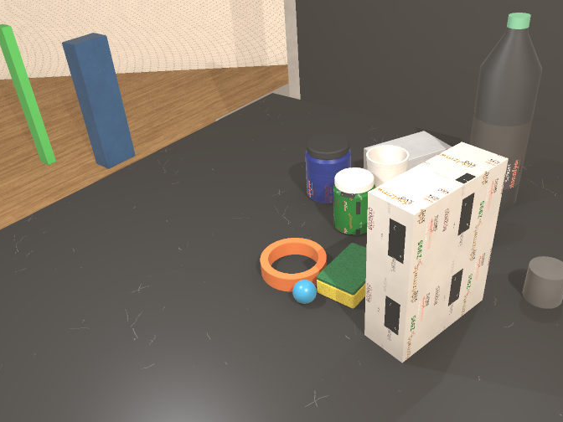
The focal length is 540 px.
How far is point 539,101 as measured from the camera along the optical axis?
3.778 ft

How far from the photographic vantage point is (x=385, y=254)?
60.9 centimetres

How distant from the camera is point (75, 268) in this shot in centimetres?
87.0

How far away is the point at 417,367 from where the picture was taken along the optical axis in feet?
2.167

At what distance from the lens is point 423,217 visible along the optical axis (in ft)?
1.839

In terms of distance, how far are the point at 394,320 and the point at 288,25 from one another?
1654 mm

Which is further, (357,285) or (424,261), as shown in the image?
(357,285)

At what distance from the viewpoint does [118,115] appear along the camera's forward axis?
8.855 feet

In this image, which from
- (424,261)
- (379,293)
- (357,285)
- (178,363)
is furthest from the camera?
(357,285)

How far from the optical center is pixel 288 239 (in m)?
0.856

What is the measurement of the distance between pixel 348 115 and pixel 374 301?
2.378ft

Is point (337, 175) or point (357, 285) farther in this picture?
point (337, 175)

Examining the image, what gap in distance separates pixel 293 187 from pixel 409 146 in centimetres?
23.0

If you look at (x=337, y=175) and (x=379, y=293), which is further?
(x=337, y=175)

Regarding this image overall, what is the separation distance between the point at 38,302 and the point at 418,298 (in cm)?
55.2

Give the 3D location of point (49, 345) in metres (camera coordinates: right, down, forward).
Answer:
(-0.316, 0.183, 0.731)

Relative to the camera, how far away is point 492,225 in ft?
2.211

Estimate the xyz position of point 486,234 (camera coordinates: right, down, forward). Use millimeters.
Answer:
(253, 28, 673)

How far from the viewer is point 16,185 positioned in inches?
105.39

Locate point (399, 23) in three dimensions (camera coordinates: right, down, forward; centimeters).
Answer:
(27.6, -43.8, 127.3)

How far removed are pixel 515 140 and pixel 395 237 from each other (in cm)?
39.3

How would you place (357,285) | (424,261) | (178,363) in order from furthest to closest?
1. (357,285)
2. (178,363)
3. (424,261)

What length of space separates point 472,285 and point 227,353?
0.329 metres
